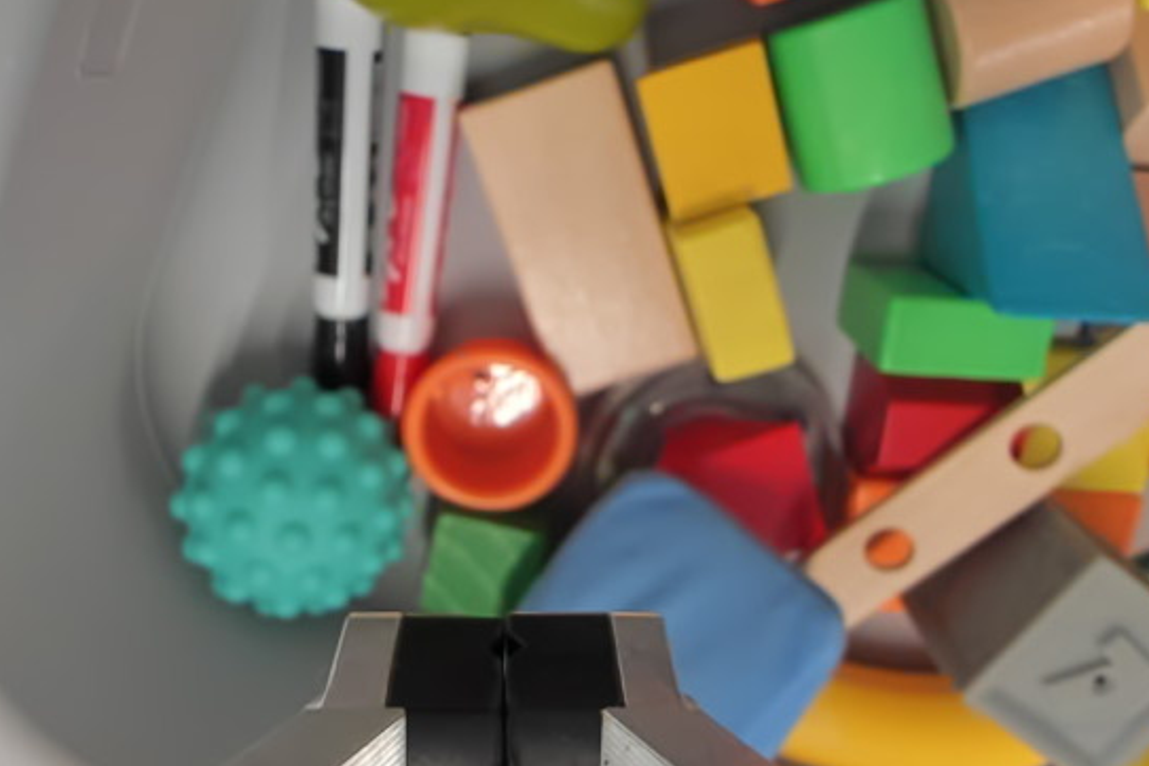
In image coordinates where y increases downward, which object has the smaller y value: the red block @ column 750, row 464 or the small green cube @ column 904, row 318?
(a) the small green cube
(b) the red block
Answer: a
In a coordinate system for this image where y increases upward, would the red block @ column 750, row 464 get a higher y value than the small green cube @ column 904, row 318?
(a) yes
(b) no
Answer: b
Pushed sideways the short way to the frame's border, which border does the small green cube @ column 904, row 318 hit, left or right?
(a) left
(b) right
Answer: b
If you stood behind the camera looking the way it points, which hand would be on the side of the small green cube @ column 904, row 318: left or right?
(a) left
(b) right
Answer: b
